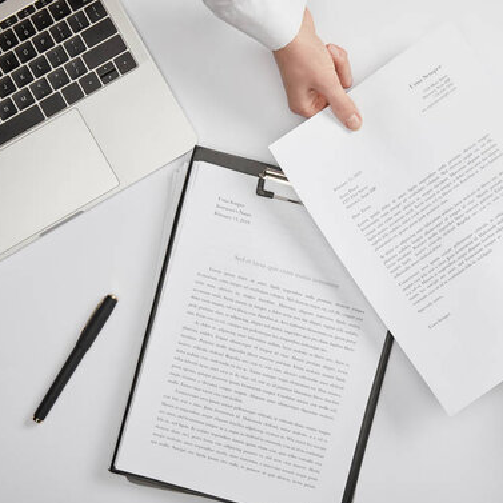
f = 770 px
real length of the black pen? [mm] 139 mm
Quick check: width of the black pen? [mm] 12 mm
